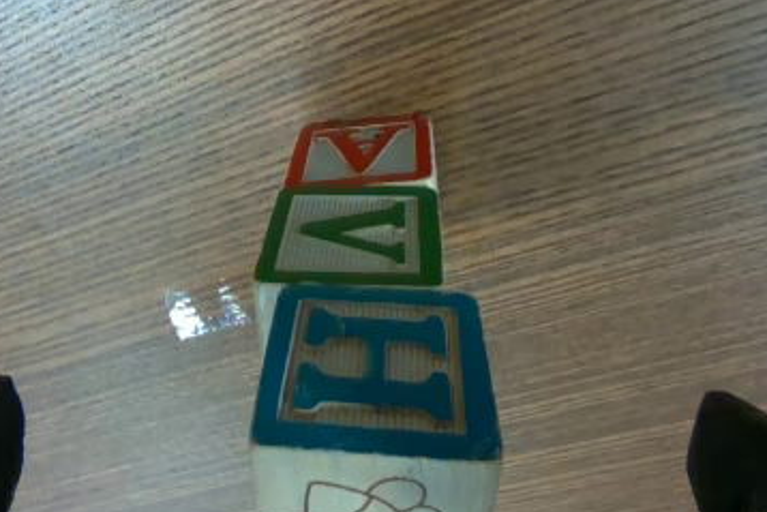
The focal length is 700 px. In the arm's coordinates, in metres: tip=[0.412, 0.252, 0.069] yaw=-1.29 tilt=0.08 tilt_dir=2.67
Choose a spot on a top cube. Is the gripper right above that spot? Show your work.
Top cube: at (373, 151)
Where the gripper would land: (353, 424)
Error right in the picture ≈ 0.000 m
Error up in the picture ≈ 0.012 m
Picture right, in the arm's axes = (cos(yaw), sin(yaw)) = (cos(-1.29), sin(-1.29)) = (0.277, -0.961)
Picture up, in the arm's axes = (-sin(yaw), cos(yaw)) = (0.961, 0.277)
Move = error right × picture right + error up × picture up = 0.000 × (0.277, -0.961) + 0.012 × (0.961, 0.277) = (0.012, 0.003) m
Goal = tip + move = (0.412, 0.252) + (0.012, 0.003) = (0.424, 0.255) m
Length of the move = √(0.012² + 0.003²) = 0.012 m
Lined up (within 0.02 m)? 0.012 < 0.02, so yes
